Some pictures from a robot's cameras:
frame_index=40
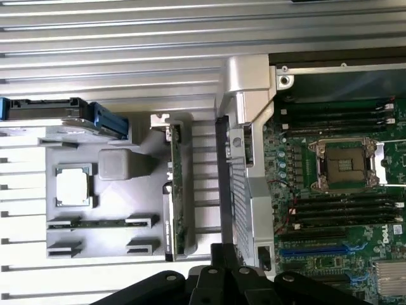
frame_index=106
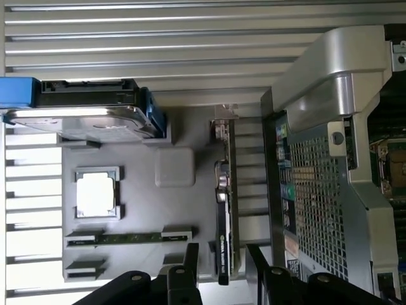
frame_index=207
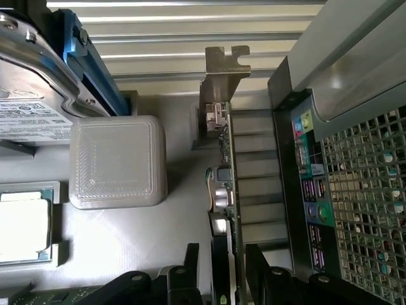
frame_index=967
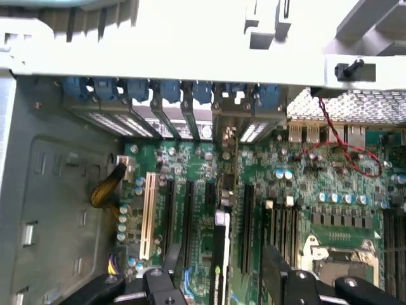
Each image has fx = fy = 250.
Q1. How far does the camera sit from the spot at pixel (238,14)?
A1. About 306 millimeters.

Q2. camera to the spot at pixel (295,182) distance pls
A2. About 265 millimeters.

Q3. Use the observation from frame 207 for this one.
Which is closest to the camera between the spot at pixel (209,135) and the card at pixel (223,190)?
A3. The card at pixel (223,190).

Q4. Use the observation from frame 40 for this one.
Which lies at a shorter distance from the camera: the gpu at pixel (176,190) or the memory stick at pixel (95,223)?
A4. The gpu.

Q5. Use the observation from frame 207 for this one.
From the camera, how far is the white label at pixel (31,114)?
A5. About 132 millimeters.

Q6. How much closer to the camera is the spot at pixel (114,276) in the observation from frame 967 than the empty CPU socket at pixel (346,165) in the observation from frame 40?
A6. 259 millimeters.

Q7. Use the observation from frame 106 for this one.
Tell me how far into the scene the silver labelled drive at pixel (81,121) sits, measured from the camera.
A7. About 182 millimeters.

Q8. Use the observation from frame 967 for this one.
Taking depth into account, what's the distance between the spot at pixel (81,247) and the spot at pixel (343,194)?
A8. About 258 millimeters.

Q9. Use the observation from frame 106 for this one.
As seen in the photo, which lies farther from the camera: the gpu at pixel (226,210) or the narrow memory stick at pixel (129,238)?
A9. The narrow memory stick.

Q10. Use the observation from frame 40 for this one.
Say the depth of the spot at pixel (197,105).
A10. About 376 millimeters.

